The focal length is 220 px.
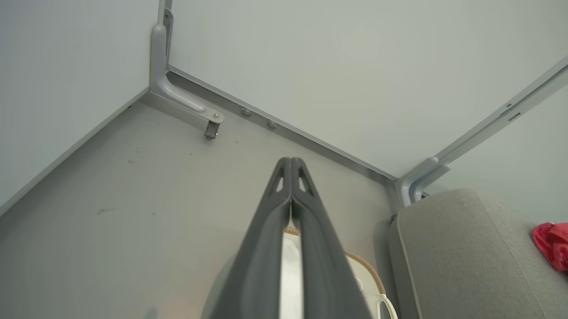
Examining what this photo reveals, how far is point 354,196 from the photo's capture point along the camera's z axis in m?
0.784

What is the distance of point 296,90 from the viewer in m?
0.658

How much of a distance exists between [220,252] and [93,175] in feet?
1.048

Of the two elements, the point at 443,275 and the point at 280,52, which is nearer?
the point at 443,275

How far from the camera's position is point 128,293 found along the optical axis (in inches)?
14.17

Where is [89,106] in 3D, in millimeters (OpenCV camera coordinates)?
(-355, -85, 383)

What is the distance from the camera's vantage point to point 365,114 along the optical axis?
2.239 ft

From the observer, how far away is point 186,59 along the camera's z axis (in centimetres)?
63.6

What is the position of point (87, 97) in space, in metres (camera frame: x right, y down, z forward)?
(-0.344, -0.097, 0.367)

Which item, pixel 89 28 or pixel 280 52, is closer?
pixel 89 28

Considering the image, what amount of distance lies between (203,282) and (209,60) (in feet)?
1.873

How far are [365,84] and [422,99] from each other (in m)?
0.175

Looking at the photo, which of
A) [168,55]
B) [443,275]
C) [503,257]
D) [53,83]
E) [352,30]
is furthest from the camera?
[168,55]

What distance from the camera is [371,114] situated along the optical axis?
0.680m

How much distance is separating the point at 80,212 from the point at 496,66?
1.017 metres

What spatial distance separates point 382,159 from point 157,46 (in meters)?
0.771

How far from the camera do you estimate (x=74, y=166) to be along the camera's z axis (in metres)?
0.442

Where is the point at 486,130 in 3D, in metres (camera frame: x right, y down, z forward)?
(0.651, -0.068, 0.668)

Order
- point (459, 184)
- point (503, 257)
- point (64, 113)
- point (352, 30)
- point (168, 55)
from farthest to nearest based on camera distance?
point (459, 184)
point (168, 55)
point (352, 30)
point (503, 257)
point (64, 113)

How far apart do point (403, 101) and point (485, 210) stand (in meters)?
0.344

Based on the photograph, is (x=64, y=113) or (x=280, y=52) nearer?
(x=64, y=113)

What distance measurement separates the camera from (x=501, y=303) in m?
0.349

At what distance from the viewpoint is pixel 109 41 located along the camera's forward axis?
1.170 feet
